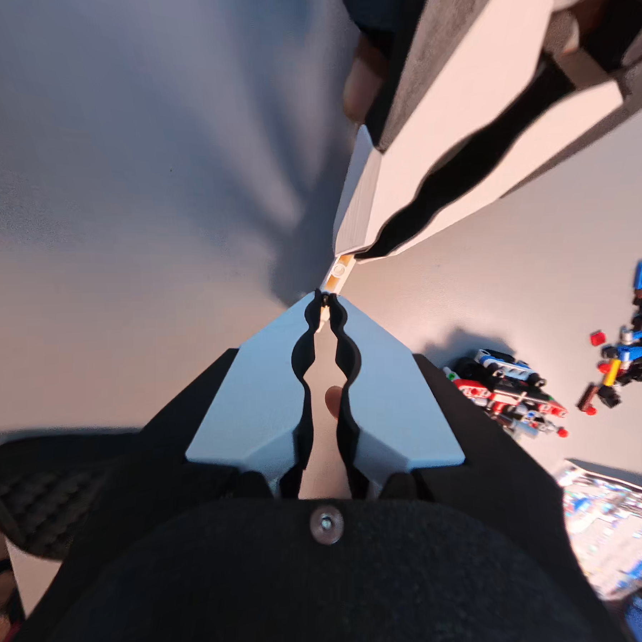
The depth of the shiny plastic bag seen at (x=616, y=529) is 0.273m.
The beam seen at (x=338, y=273) sits 0.150m from the camera.
The distance between the lens and the surface at (x=1, y=170) is 0.145m.
In terms of distance to the camera, between the surface at (x=572, y=254) and the surface at (x=448, y=193) the larger belongs to the surface at (x=572, y=254).
The estimated depth of the surface at (x=530, y=15) from the camera is 0.059m.
Looking through the camera, the surface at (x=322, y=171) is about 0.151m away.
The estimated distance from the beam seen at (x=338, y=273) to the shiny plastic bag seen at (x=616, y=529) is 0.383m.
The surface at (x=534, y=122) is at a depth of 0.082m.
